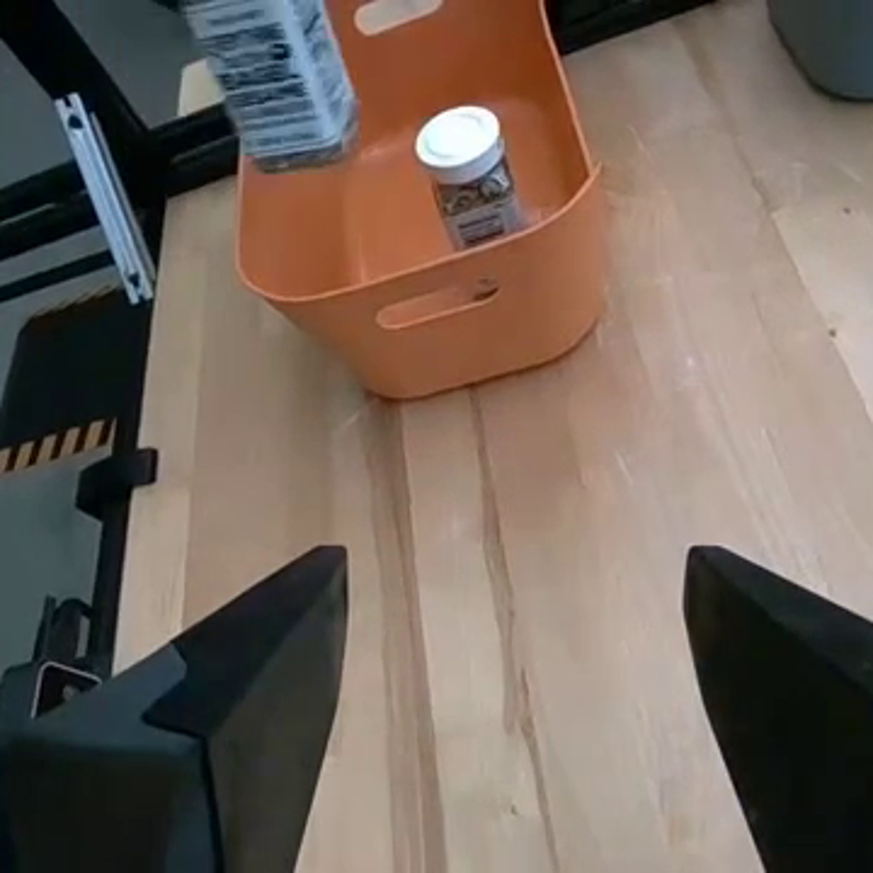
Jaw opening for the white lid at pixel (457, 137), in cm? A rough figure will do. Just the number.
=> 4
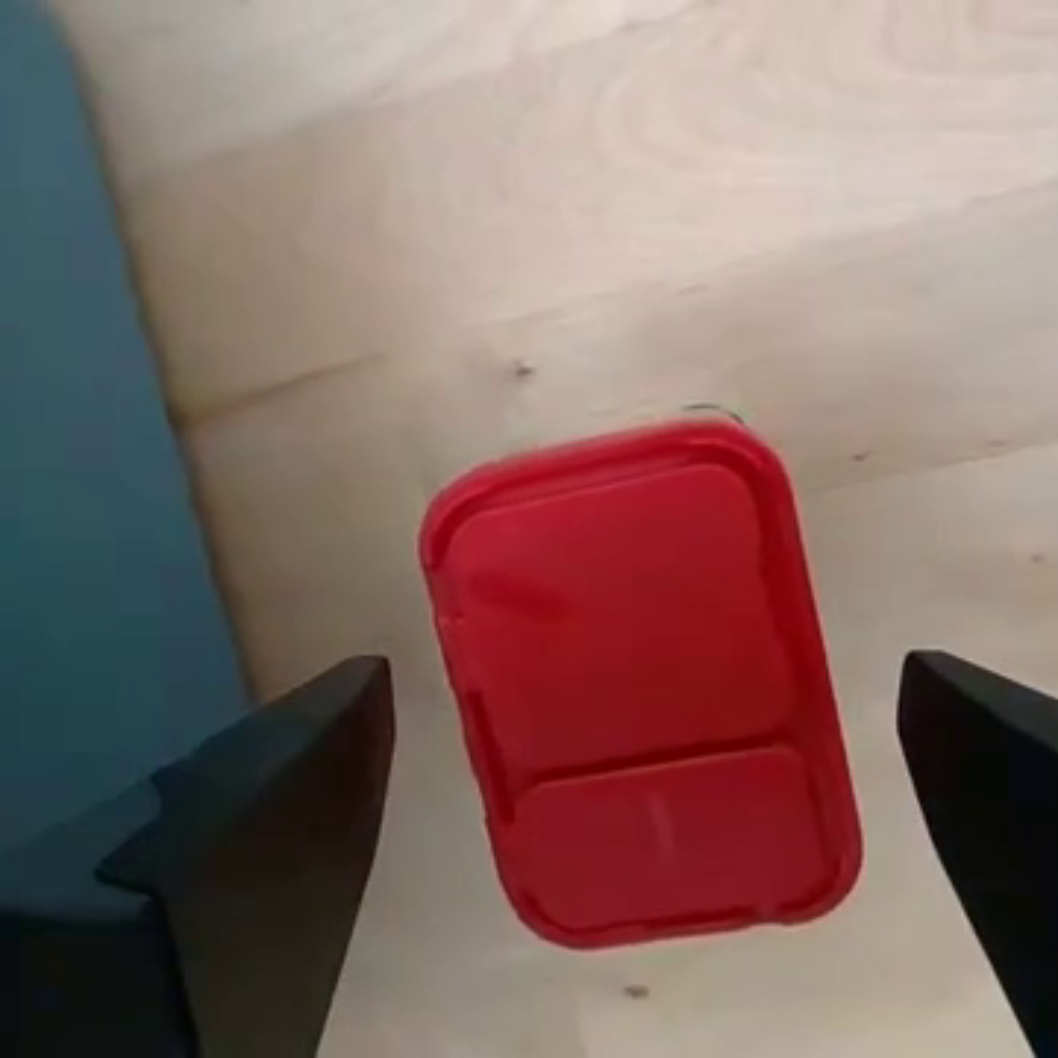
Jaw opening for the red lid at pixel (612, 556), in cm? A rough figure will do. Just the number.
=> 5
